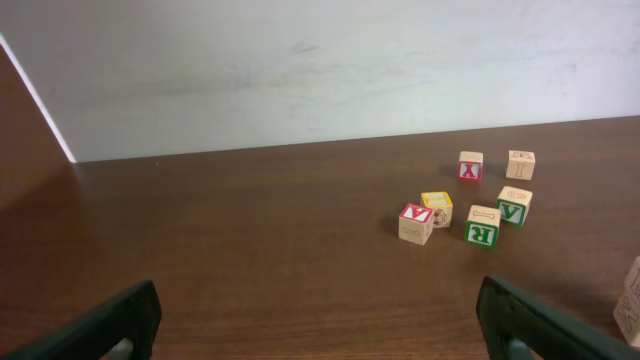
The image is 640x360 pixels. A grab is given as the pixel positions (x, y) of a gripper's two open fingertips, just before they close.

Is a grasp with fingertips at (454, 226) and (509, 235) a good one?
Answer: Yes

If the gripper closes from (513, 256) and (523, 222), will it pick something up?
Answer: No

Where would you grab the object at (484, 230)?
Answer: [[455, 227], [507, 238]]

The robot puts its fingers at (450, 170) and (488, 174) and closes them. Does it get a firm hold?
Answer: Yes

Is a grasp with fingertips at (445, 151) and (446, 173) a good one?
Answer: No

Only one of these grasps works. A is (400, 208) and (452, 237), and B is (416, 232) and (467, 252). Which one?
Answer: A

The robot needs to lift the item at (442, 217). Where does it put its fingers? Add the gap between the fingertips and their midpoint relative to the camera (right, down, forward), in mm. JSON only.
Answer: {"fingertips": [[391, 225], [458, 218]], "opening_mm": 78, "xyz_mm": [122, 48, 379]}

